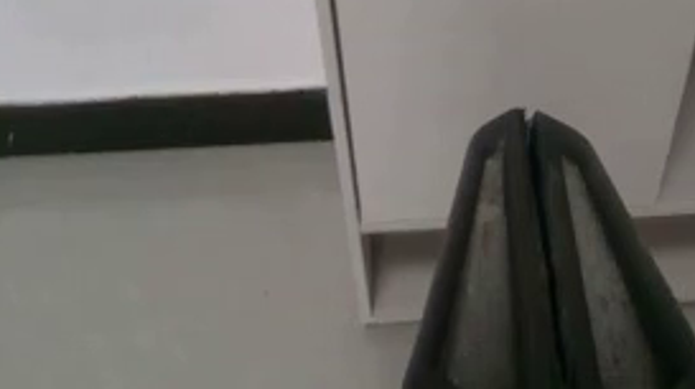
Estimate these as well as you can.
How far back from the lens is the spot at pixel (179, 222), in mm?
874
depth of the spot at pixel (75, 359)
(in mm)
787
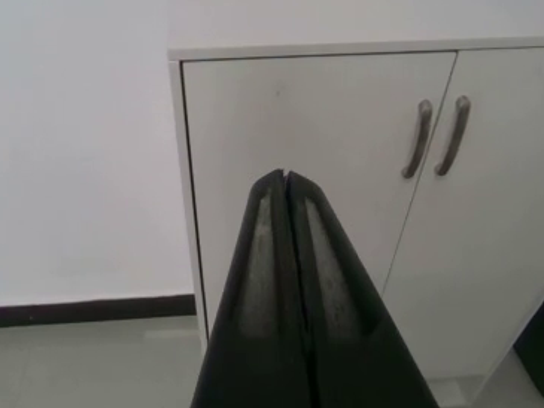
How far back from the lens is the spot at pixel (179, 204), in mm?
868
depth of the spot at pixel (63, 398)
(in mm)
941
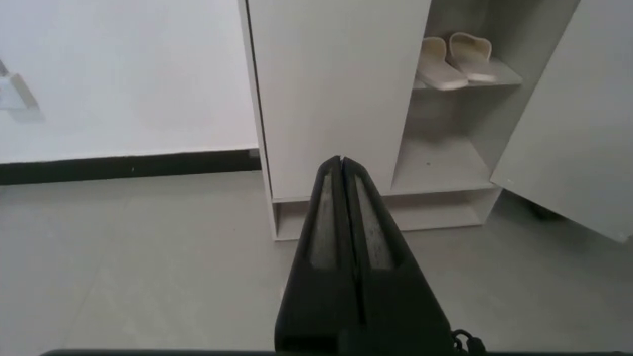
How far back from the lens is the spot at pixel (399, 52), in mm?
481
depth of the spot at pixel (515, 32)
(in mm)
625
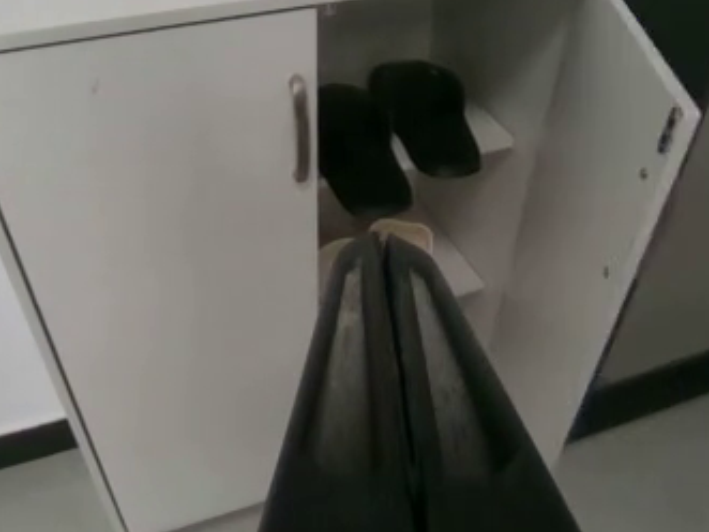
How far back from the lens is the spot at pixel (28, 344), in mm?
899
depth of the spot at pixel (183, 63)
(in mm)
462
